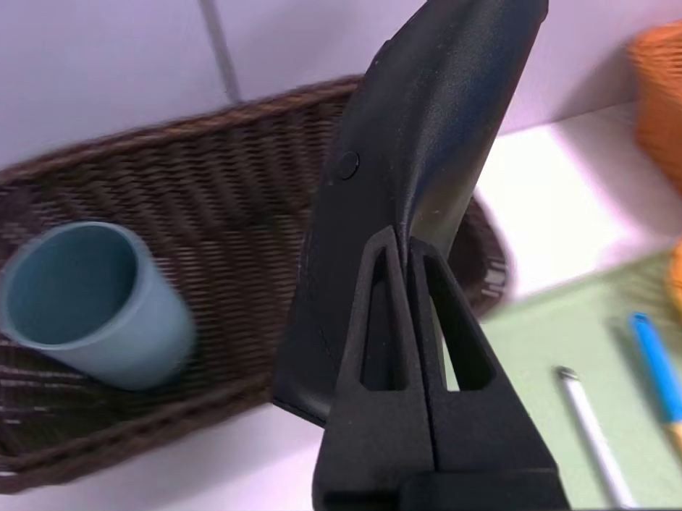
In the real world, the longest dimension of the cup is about 4.7 in.
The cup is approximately 3.0 in in width.
